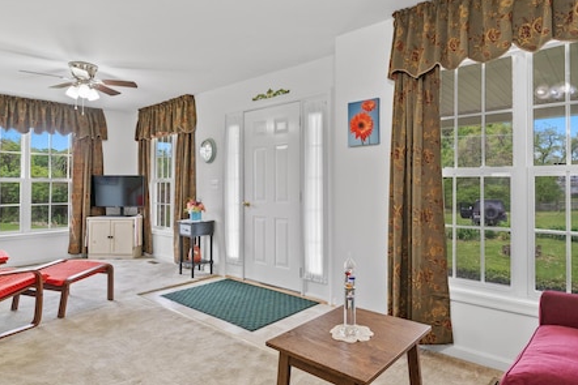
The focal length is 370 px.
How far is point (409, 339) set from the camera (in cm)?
148

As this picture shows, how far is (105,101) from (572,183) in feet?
19.2

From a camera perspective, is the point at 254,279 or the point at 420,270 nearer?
the point at 420,270

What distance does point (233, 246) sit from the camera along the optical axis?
4836 mm

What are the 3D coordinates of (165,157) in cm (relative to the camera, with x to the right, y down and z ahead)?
(-198, -55, 609)

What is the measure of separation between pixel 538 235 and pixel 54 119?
634 cm

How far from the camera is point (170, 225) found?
6.00 m

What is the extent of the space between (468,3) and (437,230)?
1.52m

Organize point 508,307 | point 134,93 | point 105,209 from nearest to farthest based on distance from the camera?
point 508,307 → point 134,93 → point 105,209

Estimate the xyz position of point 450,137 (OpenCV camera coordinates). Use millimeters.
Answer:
(1217, -408, 2717)

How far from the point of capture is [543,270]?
2281mm

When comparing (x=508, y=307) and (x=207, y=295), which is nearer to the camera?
(x=508, y=307)

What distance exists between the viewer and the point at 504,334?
2.28 m

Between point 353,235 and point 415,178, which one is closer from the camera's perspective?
point 415,178

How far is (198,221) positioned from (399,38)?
11.0ft

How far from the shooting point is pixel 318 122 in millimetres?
3884

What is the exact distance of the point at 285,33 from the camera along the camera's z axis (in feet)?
10.8

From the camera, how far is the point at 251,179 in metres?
4.57

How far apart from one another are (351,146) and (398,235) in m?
0.89

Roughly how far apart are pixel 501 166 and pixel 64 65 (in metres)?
4.31

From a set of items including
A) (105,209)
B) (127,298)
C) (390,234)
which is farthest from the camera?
(105,209)

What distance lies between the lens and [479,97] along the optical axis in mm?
2571

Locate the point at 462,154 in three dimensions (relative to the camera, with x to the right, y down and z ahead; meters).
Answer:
(1.27, -0.27, 2.64)
